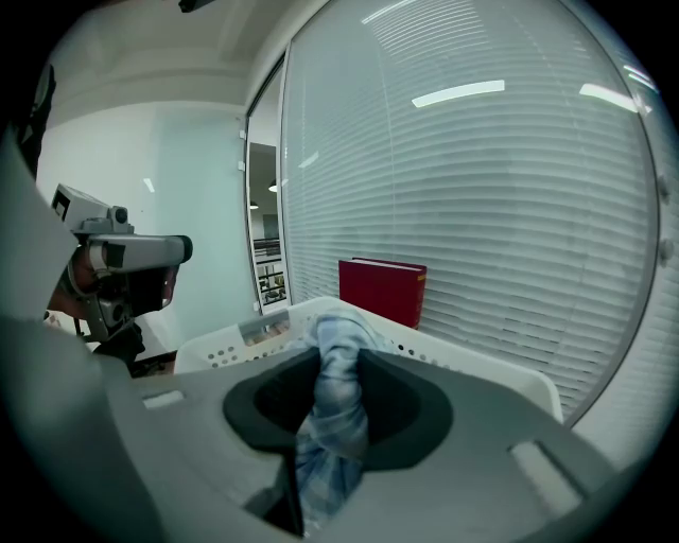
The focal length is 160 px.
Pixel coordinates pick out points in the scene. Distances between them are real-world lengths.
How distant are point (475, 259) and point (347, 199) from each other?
0.35 metres

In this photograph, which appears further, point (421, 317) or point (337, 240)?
point (337, 240)

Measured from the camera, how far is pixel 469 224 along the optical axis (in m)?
0.24

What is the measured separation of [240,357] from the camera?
20.5 centimetres

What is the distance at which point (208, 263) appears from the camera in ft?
4.13

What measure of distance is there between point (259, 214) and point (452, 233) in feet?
11.20

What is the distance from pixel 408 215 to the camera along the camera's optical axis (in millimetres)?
322

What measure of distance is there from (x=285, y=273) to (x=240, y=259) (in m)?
1.00

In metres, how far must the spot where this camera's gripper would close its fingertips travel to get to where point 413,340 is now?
0.14

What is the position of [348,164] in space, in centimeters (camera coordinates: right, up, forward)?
(2.5, 30.1, 40.9)

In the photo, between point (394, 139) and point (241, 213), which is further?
point (241, 213)

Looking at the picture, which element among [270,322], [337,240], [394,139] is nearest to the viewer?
[270,322]

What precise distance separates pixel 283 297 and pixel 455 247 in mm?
2295

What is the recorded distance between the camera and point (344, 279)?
1.171 feet

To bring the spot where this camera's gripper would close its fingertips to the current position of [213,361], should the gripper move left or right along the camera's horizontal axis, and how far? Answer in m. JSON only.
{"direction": "left", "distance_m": 0.175}

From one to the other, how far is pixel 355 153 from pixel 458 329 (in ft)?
1.65

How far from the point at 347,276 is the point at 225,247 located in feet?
4.98

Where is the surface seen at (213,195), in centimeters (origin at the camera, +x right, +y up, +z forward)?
(-117.3, 69.4, 118.2)

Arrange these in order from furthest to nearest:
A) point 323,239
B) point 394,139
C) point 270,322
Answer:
point 323,239, point 394,139, point 270,322

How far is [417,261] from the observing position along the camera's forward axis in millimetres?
329

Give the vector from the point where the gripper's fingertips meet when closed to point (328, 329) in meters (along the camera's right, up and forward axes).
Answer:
(-0.001, 0.013, -0.002)

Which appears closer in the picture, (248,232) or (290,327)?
(290,327)

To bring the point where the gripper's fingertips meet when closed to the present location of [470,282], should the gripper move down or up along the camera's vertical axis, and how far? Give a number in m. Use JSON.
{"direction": "up", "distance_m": 0.029}

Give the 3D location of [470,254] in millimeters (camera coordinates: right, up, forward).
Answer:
(241, 30, 246)

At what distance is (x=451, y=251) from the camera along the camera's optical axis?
0.27m

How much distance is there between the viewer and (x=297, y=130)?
550mm

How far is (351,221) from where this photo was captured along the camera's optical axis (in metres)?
0.45
